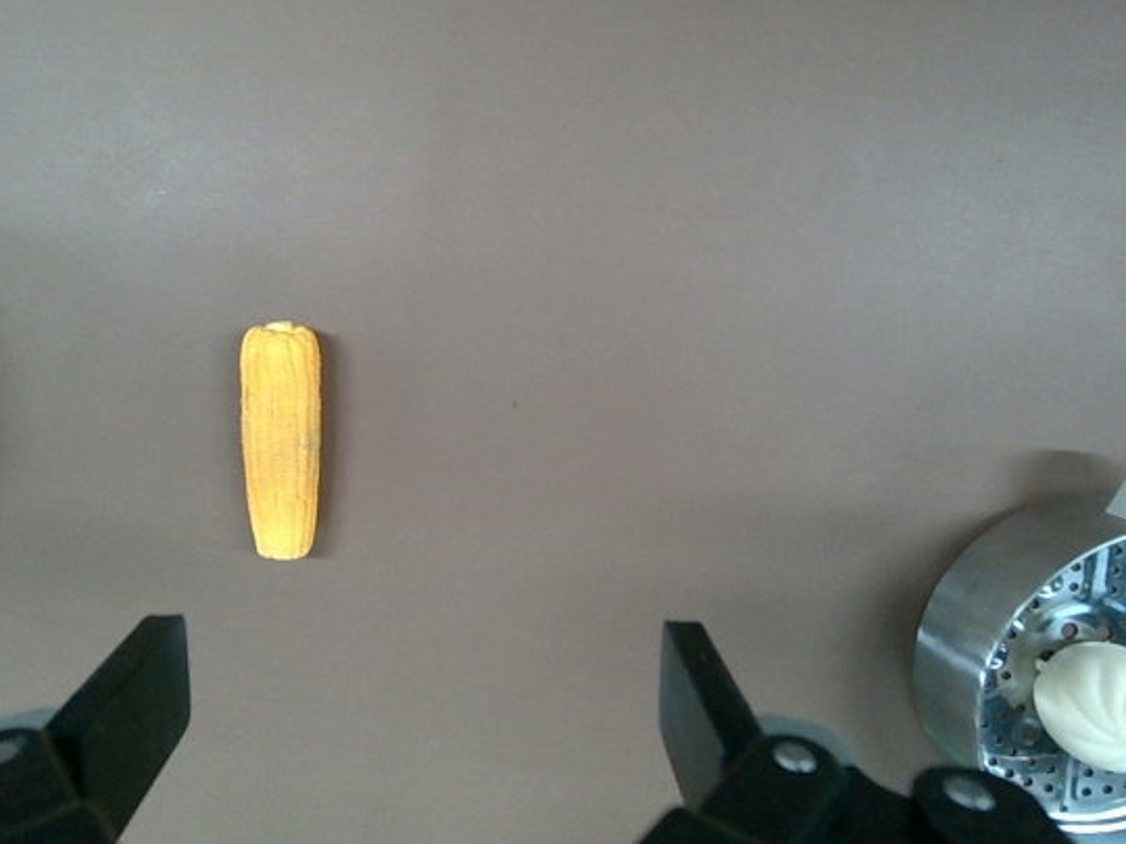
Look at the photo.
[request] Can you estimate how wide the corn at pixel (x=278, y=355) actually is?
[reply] 49 millimeters
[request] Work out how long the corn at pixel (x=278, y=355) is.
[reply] 155 millimeters
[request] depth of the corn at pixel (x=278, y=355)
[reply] 510 millimeters
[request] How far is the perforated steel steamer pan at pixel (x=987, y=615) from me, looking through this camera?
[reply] 496 millimeters
